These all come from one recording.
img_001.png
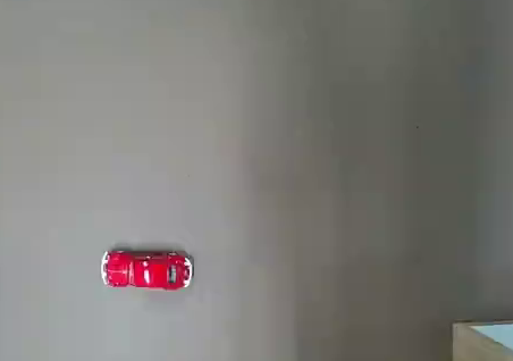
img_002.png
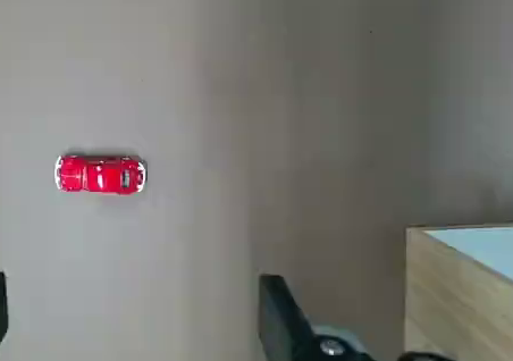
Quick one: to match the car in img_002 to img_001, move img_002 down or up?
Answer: down
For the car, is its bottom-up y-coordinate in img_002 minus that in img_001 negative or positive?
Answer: positive
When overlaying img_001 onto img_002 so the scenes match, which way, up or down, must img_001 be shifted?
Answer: up
